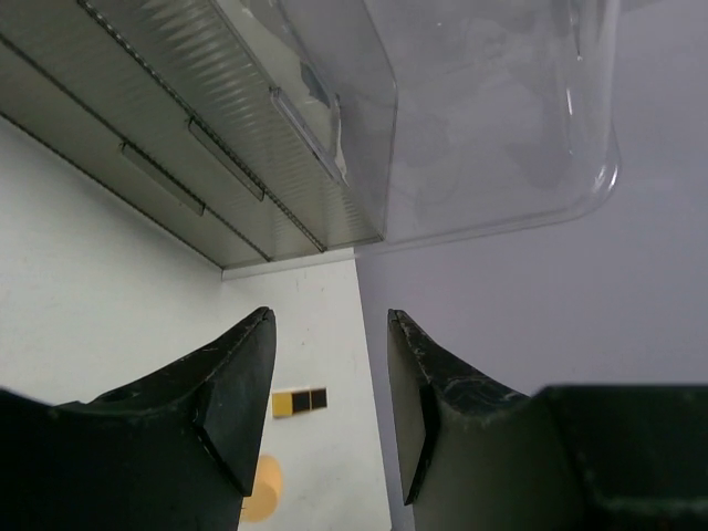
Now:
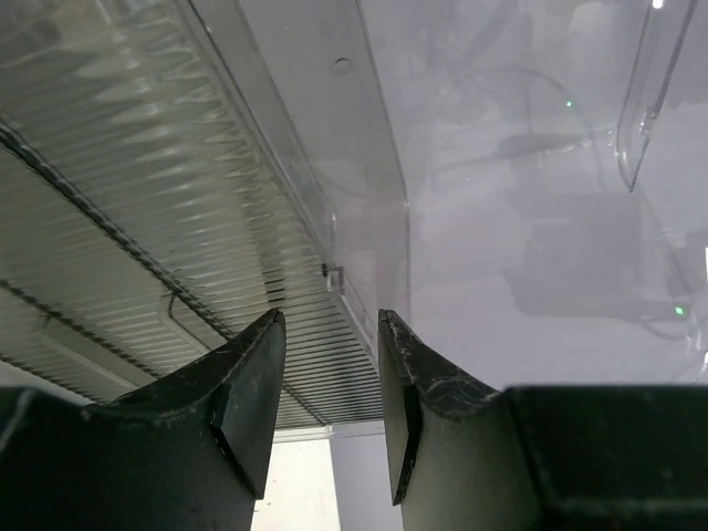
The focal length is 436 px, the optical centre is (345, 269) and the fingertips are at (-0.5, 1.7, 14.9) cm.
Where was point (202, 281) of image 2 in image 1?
[208, 109]
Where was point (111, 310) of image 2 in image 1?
[156, 134]
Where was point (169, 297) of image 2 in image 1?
[188, 120]
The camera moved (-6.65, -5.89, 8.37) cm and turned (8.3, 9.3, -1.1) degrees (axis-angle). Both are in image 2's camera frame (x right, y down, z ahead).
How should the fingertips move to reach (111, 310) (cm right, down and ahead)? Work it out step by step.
In image 1: (156, 134)
Lens distortion: small
Without the rotation = (156, 134) rotated by (-8.3, -9.3, 1.1) degrees = (76, 188)
Disparity in y = 188 - 310 = -122 px
Pixels from centre = 188 - 269 = -81 px
Depth = (focal length * move down - pixels from centre * move ahead) / disparity = (436 * (-5.89) - (-81) * 8.37) / (-122) = (-2568.04 - (-677.97)) / (-122) = -1890.07 / (-122) = 15.5 cm
Right of the camera = (x - centre x) * depth / focal length = (111 - 345) * 15.5 / 436 = -8.3 cm
Down from the camera = (y - centre y) * depth / focal length = (310 - 269) * 15.5 / 436 = 1.5 cm
Offset = (right, down, depth) - fingertips = (-8.3, 1.5, 15.5) - (-0.5, 1.7, 14.9) = (-7.8, -0.2, 0.6) cm
Between the fingers? no
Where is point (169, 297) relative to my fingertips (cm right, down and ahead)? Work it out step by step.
In image 1: (188, 120)
Lens distortion: small
Without the rotation = (188, 120) rotated by (-8.3, -9.3, 1.1) degrees = (113, 176)
Disparity in y = 176 - 297 = -121 px
Pixels from centre = 176 - 269 = -93 px
Depth = (focal length * move down - pixels from centre * move ahead) / disparity = (436 * (-5.89) - (-93) * 8.37) / (-121) = (-2568.04 - (-778.41)) / (-121) = -1789.63 / (-121) = 14.8 cm
Right of the camera = (x - centre x) * depth / focal length = (169 - 345) * 14.8 / 436 = -6.0 cm
Down from the camera = (y - centre y) * depth / focal length = (297 - 269) * 14.8 / 436 = 1.0 cm
Offset = (right, down, depth) - fingertips = (-6.0, 1.0, 14.8) - (-0.5, 1.7, 14.9) = (-5.5, -0.7, -0.1) cm
Between the fingers? no
